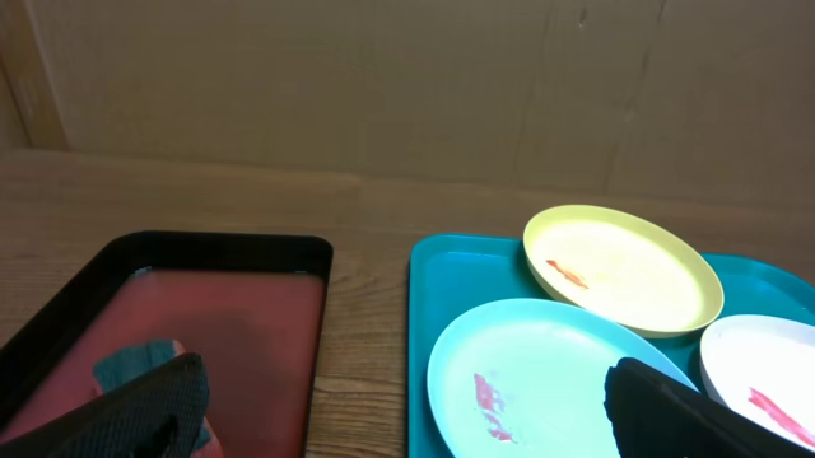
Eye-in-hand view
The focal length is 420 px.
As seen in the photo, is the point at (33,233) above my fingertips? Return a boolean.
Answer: True.
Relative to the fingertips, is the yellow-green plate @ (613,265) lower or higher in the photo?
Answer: In the photo, the yellow-green plate @ (613,265) appears higher than the fingertips.
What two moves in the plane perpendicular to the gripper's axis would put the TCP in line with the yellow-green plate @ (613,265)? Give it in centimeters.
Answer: You'd move 21.3 cm right and 15.0 cm down.
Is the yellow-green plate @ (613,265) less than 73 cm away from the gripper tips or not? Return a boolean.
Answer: true
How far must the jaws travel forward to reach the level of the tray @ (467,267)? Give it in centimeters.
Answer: Something like 29.1 cm.
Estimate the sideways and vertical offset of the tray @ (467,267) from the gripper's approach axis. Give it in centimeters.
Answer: It's 5.9 cm right and 14.7 cm down.
